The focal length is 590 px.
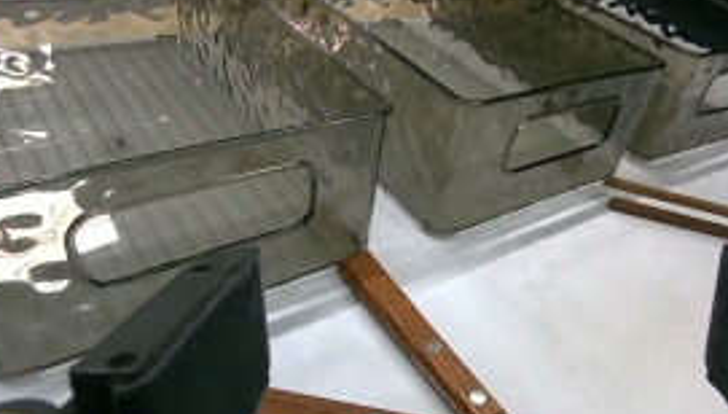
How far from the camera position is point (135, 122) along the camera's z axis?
0.345m

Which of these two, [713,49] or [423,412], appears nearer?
[423,412]

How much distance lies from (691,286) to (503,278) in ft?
0.335

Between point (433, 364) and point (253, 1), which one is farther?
point (253, 1)

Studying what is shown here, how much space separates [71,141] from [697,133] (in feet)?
1.263

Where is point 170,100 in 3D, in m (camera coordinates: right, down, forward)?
(-0.112, -0.062, 0.367)

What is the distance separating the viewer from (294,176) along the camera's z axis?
23.5cm

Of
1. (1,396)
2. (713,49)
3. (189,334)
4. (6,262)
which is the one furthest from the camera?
(713,49)

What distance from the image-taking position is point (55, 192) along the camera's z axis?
178 millimetres

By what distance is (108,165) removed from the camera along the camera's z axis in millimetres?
183

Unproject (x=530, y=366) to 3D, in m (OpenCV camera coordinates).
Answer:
(0.069, 0.066, 0.231)

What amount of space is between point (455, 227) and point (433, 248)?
16mm

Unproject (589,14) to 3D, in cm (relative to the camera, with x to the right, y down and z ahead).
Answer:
(15.1, -12.8, 37.8)

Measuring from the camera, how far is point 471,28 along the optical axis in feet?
1.492

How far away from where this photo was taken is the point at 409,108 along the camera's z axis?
0.276 metres

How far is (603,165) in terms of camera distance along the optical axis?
335mm

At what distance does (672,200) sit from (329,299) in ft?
0.739

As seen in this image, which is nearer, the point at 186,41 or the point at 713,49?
the point at 186,41

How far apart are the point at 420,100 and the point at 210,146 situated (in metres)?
0.106

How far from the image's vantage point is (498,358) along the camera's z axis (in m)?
0.233

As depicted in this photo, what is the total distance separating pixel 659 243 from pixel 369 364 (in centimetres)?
18.5

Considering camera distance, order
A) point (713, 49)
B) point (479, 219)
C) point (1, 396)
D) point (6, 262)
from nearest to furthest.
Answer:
point (6, 262)
point (1, 396)
point (479, 219)
point (713, 49)

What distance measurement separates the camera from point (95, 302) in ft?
0.679
